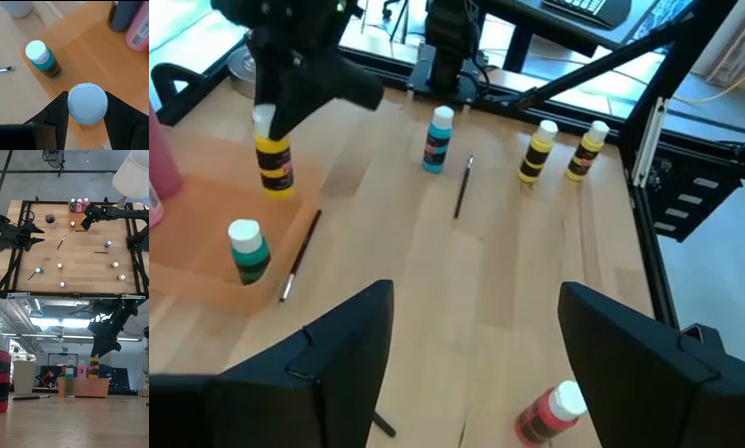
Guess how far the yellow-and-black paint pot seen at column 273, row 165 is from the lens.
40.8 cm

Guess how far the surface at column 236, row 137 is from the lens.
58.9 cm

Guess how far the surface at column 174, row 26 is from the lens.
224.6 cm

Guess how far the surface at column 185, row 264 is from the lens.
44.0 cm

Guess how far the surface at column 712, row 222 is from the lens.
205.7 cm

